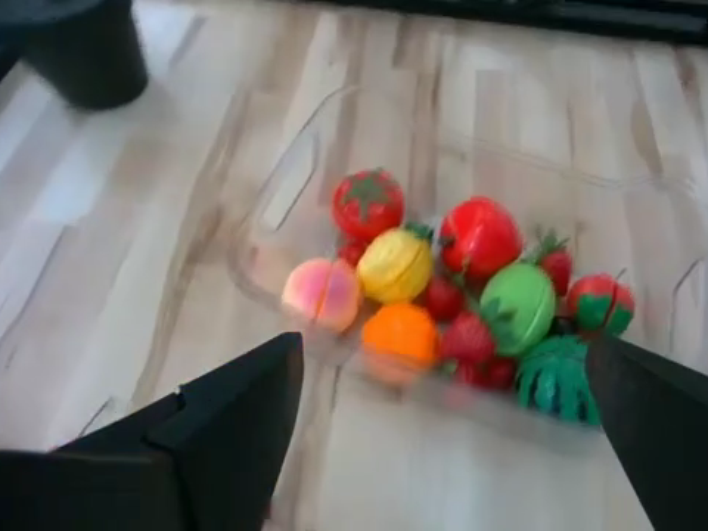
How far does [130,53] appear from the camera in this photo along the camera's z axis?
1.430 feet

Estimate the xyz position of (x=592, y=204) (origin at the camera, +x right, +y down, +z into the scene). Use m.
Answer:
(0.209, -0.054, 0.399)

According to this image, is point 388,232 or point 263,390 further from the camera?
point 388,232

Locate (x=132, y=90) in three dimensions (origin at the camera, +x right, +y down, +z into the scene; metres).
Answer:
(-0.202, -0.161, 0.461)

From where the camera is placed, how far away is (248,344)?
34.5 cm

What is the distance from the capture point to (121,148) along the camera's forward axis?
440mm

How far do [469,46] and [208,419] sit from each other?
53.3cm

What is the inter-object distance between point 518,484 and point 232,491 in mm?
270

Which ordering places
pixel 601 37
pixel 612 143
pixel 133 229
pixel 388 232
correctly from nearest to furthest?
pixel 388 232, pixel 133 229, pixel 612 143, pixel 601 37

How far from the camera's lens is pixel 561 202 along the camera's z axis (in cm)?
40.1

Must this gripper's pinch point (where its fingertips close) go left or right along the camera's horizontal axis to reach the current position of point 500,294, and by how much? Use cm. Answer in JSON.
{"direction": "right", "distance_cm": 7.6}

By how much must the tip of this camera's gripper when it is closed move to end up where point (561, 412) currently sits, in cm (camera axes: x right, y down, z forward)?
(9.7, 6.4, 15.4)

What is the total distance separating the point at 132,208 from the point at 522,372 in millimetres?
328

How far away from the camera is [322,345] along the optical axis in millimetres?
342

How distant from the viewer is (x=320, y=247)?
38.4 cm

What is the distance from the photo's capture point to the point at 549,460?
297 millimetres

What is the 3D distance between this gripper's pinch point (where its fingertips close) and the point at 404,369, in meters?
0.198

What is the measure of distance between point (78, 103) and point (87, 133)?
2.9 cm

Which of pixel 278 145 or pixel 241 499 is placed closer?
pixel 241 499

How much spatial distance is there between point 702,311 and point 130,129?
0.510 m

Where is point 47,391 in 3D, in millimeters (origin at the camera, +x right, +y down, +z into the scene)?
(-199, 83, 332)

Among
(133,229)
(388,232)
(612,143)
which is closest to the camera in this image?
(388,232)

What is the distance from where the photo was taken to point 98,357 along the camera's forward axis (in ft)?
1.126

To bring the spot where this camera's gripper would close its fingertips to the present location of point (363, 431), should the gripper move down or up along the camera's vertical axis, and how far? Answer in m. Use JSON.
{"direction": "down", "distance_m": 0.088}

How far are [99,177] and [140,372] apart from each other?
0.183m

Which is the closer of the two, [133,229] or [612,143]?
[133,229]

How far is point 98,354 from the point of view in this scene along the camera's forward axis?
344mm
